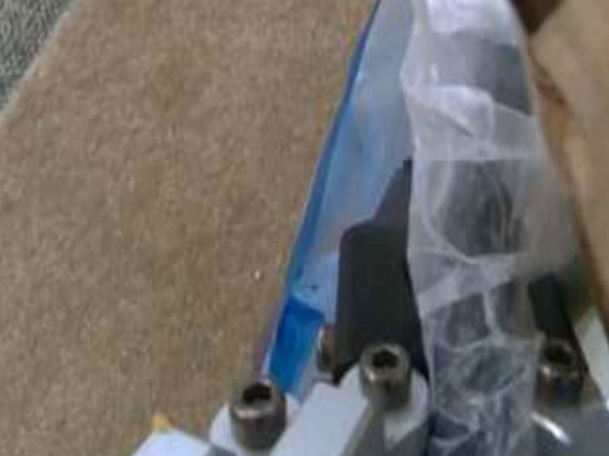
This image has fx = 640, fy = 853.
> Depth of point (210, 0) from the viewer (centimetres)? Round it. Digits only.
41
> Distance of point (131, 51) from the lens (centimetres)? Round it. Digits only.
39
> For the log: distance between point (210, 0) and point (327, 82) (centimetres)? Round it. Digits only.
8
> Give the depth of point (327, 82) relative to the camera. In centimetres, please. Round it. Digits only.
40
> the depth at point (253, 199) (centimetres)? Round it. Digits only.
37
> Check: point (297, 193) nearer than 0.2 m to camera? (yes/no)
no
